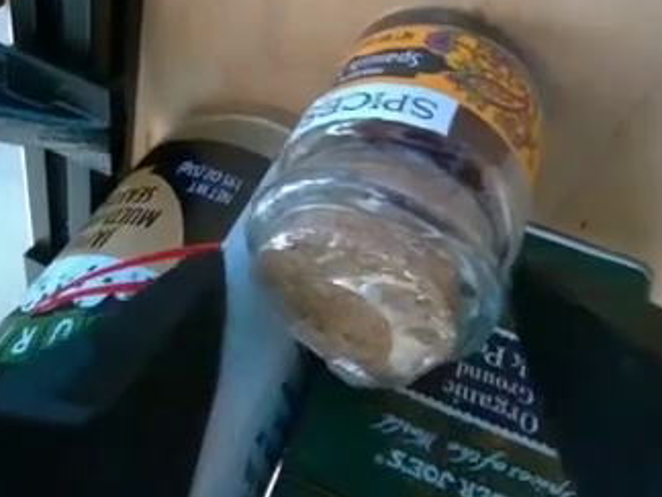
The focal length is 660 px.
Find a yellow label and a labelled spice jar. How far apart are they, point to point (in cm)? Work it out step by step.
Yellow label: pixel (436, 58), depth ~ 10.6 cm
Labelled spice jar: pixel (391, 211), depth ~ 9.0 cm
Offset in the image plane ~ 2.6 cm
Depth offset = 10.6 - 9.0 = 1.6 cm
Straight-line distance = sqrt(offset in the image plane**2 + depth offset**2) = sqrt(2.6**2 + 1.6**2) = 3.1 cm
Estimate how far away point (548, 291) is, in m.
0.09
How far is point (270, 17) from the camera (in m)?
0.14
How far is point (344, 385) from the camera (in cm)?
11.8
